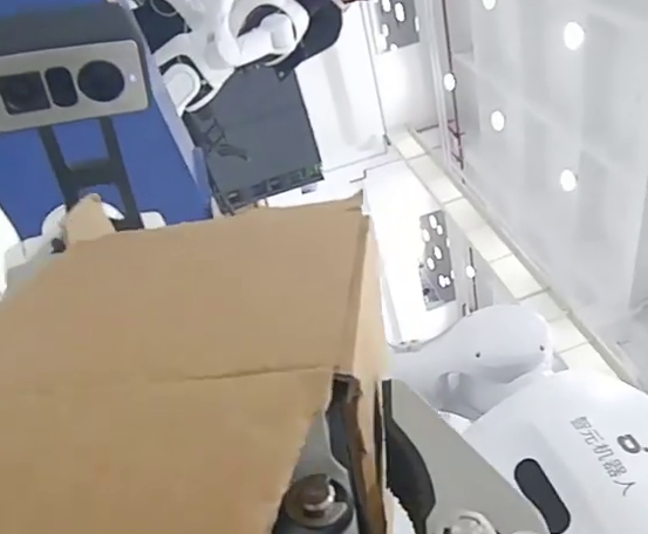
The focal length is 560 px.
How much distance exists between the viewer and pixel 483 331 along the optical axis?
61.6cm

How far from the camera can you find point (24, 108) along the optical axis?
0.832 ft

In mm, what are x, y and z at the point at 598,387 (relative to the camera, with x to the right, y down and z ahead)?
(236, 99, 450)

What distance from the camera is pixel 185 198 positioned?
4.502 feet

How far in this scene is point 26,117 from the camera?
0.256 meters

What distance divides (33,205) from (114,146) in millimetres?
1089

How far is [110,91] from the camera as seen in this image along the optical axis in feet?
0.860

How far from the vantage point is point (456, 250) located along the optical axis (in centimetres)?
662.6

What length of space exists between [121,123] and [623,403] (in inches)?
43.77

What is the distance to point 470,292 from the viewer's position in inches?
258.61

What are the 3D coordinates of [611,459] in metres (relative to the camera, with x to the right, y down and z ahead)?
(0.213, 0.139, 0.376)

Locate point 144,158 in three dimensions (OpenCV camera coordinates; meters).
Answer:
(-0.369, -0.219, 1.296)

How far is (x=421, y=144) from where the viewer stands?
276.16 inches

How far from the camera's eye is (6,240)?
0.665m
